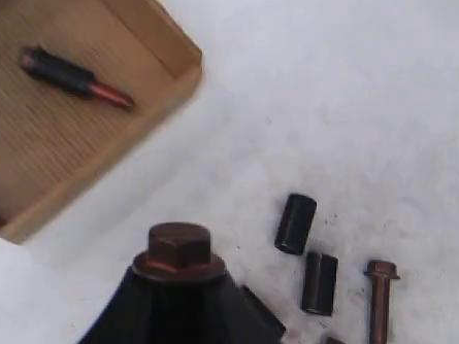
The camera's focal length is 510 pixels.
- How wide is the black sleeve, so I know how far to open the claw? Roughly is fine.
- about 2 centimetres
- How far does the white worktop lie from the point of view of this shot? Roughly is fine.
- about 35 centimetres
- camera to the black sleeve distance pls
Roughly is fine.
- about 30 centimetres
